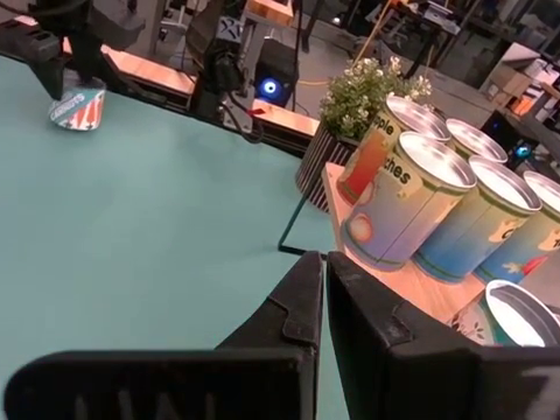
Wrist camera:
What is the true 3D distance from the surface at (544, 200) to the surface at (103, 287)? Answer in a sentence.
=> The surface at (544, 200) and the surface at (103, 287) are 0.414 m apart.
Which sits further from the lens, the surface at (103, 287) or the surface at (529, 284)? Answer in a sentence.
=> Of the surface at (529, 284) and the surface at (103, 287), the camera is farther from the surface at (529, 284).
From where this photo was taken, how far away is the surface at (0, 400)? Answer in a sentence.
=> The surface at (0, 400) appears at a camera distance of 0.286 m.
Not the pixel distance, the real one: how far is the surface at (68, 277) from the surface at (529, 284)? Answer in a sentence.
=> In the real scene, the surface at (68, 277) and the surface at (529, 284) are separated by 2.563 m, point to point.
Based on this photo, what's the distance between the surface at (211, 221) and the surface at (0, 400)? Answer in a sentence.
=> As the crow flies, the surface at (211, 221) to the surface at (0, 400) is 0.275 m.
